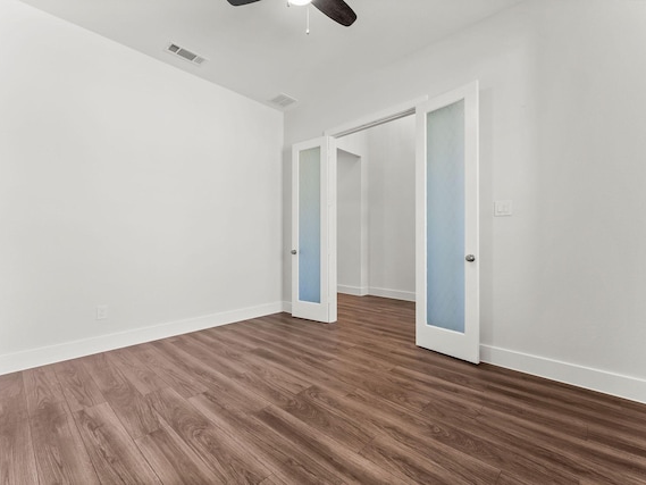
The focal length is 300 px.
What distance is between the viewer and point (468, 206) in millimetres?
2568

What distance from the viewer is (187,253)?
3582mm

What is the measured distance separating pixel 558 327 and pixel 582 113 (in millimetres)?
1593

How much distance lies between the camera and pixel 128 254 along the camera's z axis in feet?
10.2

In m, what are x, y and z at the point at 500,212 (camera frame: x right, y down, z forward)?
(1.52, -0.25, 2.55)

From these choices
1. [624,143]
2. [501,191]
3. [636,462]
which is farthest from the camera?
[501,191]

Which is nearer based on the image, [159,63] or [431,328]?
[431,328]

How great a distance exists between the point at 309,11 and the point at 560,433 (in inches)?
136

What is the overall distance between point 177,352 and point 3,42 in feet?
9.73

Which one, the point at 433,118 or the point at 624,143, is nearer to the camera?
the point at 624,143

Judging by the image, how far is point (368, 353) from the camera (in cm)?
277

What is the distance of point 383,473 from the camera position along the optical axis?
4.36 ft

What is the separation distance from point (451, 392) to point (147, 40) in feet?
13.5

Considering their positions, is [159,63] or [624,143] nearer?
[624,143]

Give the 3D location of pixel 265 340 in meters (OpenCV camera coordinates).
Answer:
(-0.61, 1.04, 3.20)

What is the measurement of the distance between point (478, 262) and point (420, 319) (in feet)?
2.62

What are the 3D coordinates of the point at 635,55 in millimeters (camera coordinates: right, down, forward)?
(2068, -1239, 1949)

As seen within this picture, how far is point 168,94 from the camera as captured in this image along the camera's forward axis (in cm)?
342

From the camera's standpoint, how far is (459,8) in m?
2.52

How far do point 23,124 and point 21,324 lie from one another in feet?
5.47

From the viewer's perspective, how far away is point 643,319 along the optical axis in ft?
6.31

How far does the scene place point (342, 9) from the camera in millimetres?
2104

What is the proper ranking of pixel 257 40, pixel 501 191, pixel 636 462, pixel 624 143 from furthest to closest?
1. pixel 257 40
2. pixel 501 191
3. pixel 624 143
4. pixel 636 462
